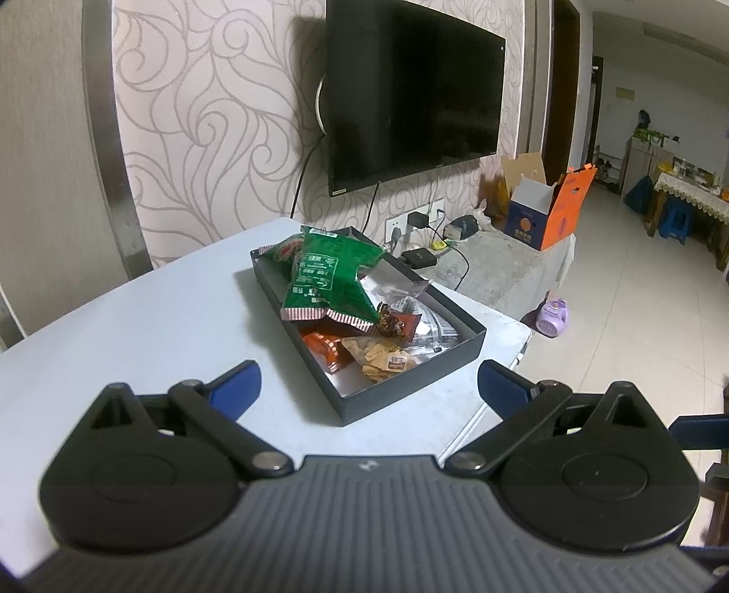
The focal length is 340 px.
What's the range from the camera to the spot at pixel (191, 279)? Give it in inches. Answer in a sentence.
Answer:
Relative to the camera, the spot at pixel (191, 279) sits at a depth of 19.1 inches.
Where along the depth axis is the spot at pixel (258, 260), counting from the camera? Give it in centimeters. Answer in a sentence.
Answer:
In this image, the depth of the spot at pixel (258, 260) is roughly 48.1 centimeters.
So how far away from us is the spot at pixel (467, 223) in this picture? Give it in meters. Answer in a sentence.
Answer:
Relative to the camera, the spot at pixel (467, 223) sits at a depth of 1.406 meters.
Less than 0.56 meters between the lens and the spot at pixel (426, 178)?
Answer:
No.
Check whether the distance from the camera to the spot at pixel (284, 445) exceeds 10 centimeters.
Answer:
Yes.
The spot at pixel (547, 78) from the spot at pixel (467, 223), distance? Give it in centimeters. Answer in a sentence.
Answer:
The vector from the spot at pixel (547, 78) to the spot at pixel (467, 223) has a length of 112.1 centimeters.
